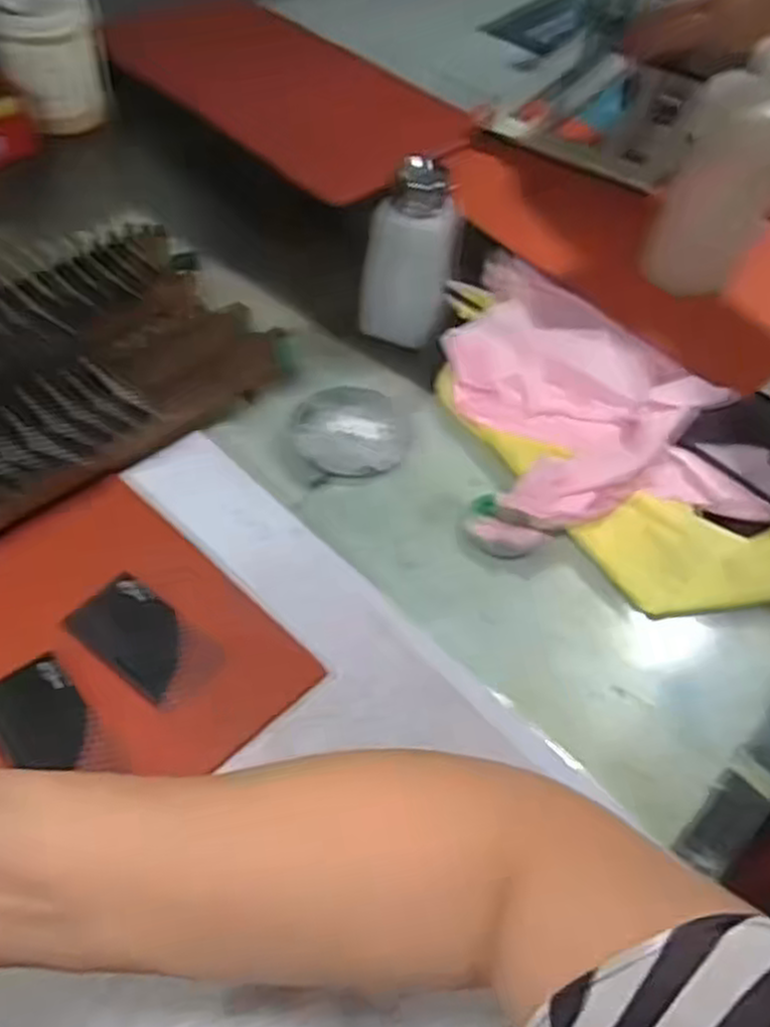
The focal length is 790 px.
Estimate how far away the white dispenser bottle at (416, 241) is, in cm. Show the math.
Endpoints: (427, 156), (394, 346)
Physical size ≈ 13.9 cm
Apparent size = √((427 − 394)² + (346 − 156)²) = 193 px
Depth = focal length × physical size / apparent size = 790 × 13.9 / 193 = 56.9 cm
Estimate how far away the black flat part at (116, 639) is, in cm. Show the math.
Endpoints: (71, 613), (169, 694)
Physical size ≈ 7.2 cm
Apparent size = √((169 − 71)² + (694 − 613)²) = 127 px
Depth = focal length × physical size / apparent size = 790 × 7.2 / 127 = 44.8 cm
